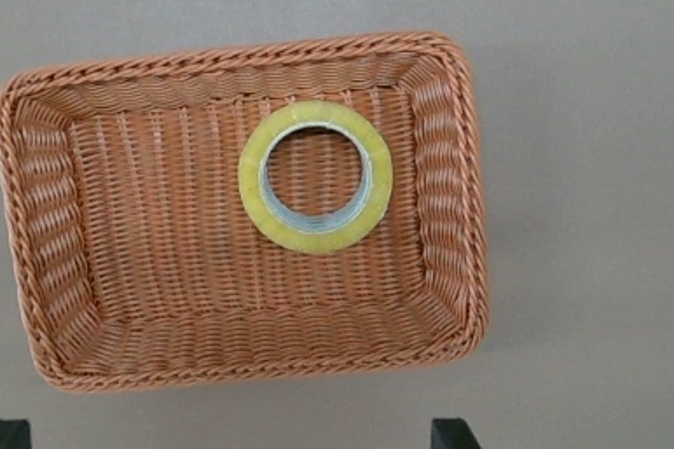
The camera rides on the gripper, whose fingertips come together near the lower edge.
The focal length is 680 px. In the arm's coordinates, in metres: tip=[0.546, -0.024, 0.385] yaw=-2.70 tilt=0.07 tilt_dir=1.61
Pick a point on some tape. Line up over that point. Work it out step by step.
Tape: at (250, 184)
Spot straight below the gripper: (276, 183)
Offset right in the image ≈ -0.018 m
Offset up in the image ≈ 0.009 m
Image right, in the arm's axes = (cos(yaw), sin(yaw)) = (cos(-2.70), sin(-2.70)) = (-0.904, -0.427)
Image up, in the arm's axes = (-sin(yaw), cos(yaw)) = (0.427, -0.904)
Move = offset right · image right + offset up · image up = -0.018 · (-0.904, -0.427) + 0.009 · (0.427, -0.904) = (0.020, 0.000) m
New position = tip + move = (0.546, -0.024) + (0.020, 0.000) = (0.566, -0.024) m
Distance to move = √(0.020² + 0.000²) = 0.02000 m
Lined up before the move (within 0.02 m)? 0.02000 ≥ 0.02, so no
